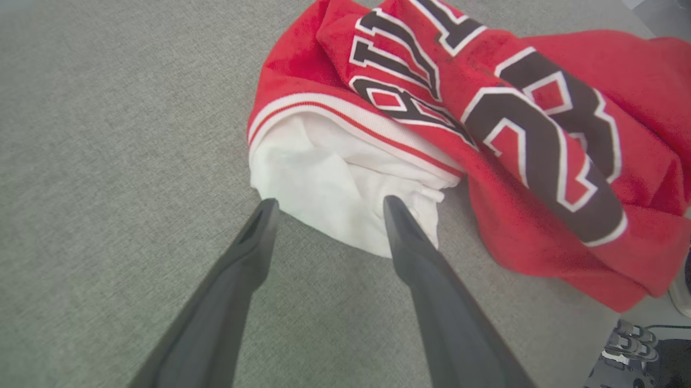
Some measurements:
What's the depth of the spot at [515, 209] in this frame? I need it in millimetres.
135 mm
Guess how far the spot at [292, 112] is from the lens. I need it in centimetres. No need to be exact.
13 cm
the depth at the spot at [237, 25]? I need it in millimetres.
191 mm
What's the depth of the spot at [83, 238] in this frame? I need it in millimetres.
130 mm
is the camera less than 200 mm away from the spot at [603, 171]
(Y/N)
Y
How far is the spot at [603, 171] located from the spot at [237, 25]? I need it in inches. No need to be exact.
9 in
